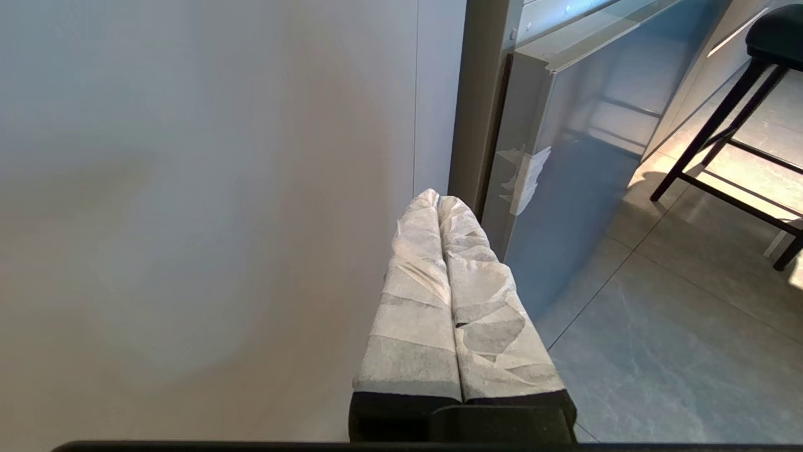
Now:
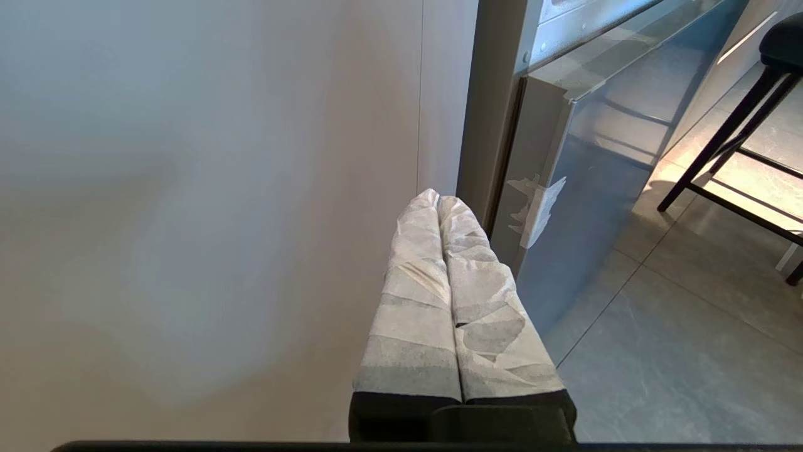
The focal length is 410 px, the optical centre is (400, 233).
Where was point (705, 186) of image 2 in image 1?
[697, 176]
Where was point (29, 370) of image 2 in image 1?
[86, 281]
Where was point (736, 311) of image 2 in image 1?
[724, 294]
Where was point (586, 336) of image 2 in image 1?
[579, 317]
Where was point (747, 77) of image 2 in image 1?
[739, 72]
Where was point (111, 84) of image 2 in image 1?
[161, 34]
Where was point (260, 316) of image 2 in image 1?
[272, 262]
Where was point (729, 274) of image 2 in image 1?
[718, 260]
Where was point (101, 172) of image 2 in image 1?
[150, 110]
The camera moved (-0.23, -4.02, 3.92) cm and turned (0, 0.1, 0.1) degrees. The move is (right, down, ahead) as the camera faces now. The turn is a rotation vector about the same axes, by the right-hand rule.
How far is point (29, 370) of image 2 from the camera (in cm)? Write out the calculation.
In image 1: (86, 281)
Lens distortion: small
Without the rotation = (86, 281) rotated by (0, -0.1, -0.1) degrees = (85, 282)
Disparity in y = 282 - 370 = -88 px
Pixels from centre = 282 - 233 = 49 px
Depth = (focal length * move down - pixels from centre * move ahead) / disparity = (410 * (-4.02) - 49 * 3.92) / (-88) = (-1648.2 - 192.08) / (-88) = -1840.28 / (-88) = 20.9 cm
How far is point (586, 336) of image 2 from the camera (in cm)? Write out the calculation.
In image 1: (579, 317)
Lens distortion: small
Without the rotation = (579, 317) rotated by (0, -0.1, -0.1) degrees = (578, 317)
Disparity in y = 317 - 336 = -19 px
Pixels from centre = 317 - 233 = 84 px
Depth = (focal length * move down - pixels from centre * move ahead) / disparity = (410 * (-4.02) - 84 * 3.92) / (-19) = (-1648.2 - 329.28) / (-19) = -1977.48 / (-19) = 104.1 cm
